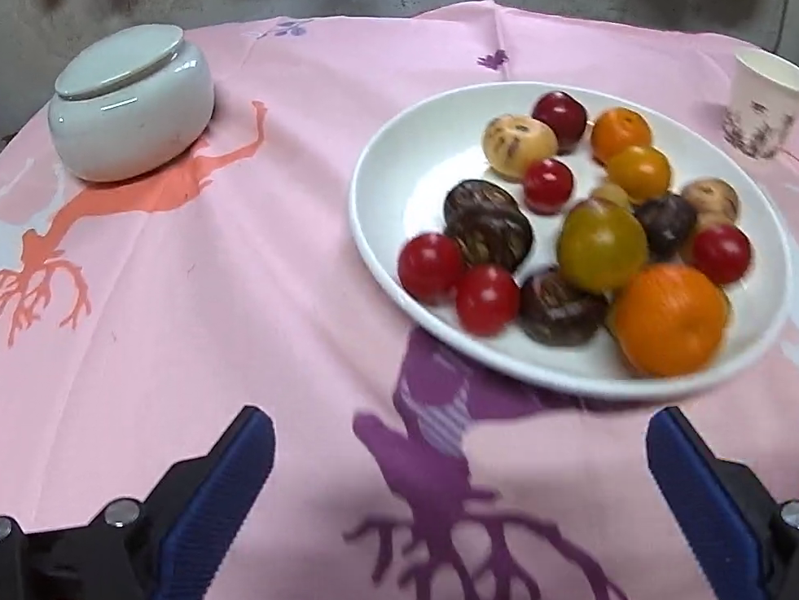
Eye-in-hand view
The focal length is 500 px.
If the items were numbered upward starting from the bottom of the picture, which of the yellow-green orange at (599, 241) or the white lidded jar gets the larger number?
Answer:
the white lidded jar
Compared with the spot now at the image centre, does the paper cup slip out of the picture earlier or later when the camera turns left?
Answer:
earlier
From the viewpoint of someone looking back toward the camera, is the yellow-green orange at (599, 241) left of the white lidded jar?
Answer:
yes
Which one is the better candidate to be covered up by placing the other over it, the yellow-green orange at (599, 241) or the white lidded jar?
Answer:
the yellow-green orange
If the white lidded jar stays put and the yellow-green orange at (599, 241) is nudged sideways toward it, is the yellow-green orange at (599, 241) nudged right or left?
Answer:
left
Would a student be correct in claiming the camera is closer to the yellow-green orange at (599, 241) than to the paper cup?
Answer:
yes
